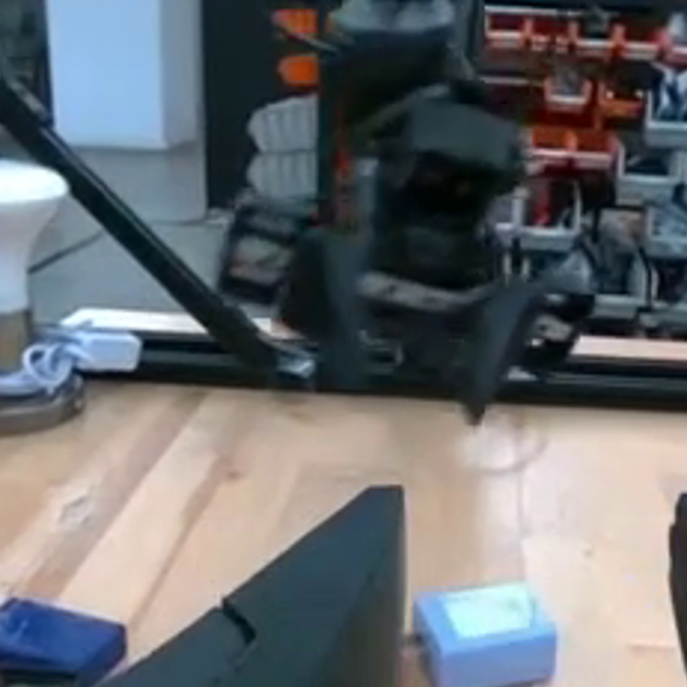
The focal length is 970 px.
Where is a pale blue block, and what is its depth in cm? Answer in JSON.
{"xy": [486, 631], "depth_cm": 42.2}
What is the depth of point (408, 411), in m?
0.73
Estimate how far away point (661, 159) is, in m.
2.28
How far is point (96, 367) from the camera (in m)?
0.71
